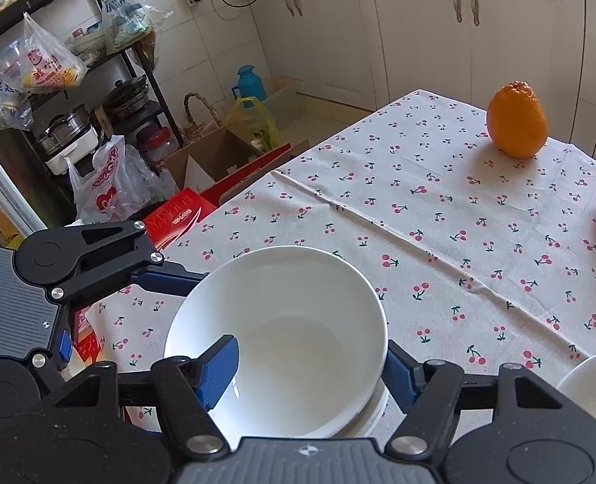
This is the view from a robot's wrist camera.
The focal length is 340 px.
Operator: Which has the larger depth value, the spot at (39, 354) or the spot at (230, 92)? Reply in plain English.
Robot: As for the spot at (39, 354) and the spot at (230, 92), the farther away is the spot at (230, 92).
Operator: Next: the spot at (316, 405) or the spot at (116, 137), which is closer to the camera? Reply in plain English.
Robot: In the comparison between the spot at (316, 405) and the spot at (116, 137), the closer to the camera is the spot at (316, 405).
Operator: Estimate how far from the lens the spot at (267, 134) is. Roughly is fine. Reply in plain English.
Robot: The z-distance from the camera to the spot at (267, 134) is 132 cm.
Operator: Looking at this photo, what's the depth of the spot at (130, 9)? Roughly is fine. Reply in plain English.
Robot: The camera sees the spot at (130, 9) at a depth of 90 cm.
